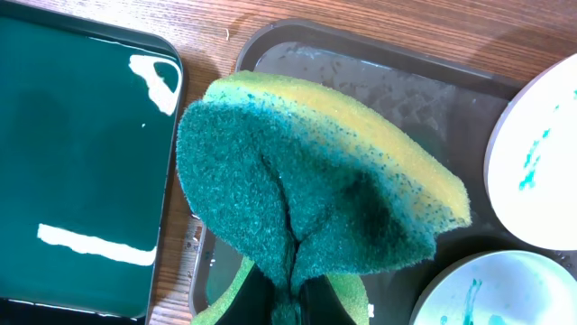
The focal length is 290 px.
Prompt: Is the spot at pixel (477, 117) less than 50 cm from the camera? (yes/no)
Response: Yes

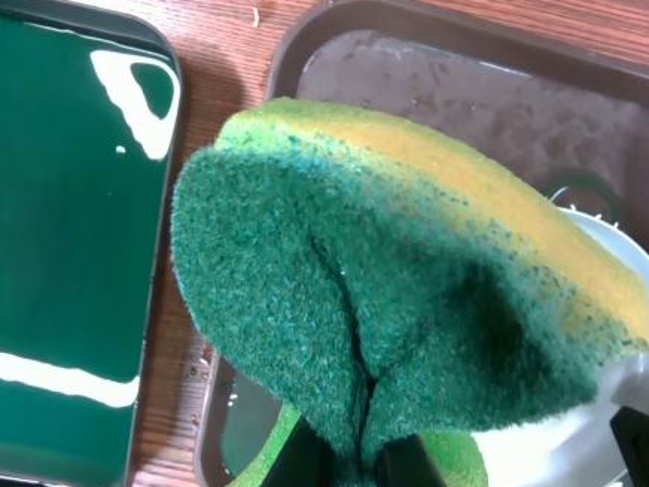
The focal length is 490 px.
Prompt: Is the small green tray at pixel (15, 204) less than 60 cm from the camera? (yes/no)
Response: Yes

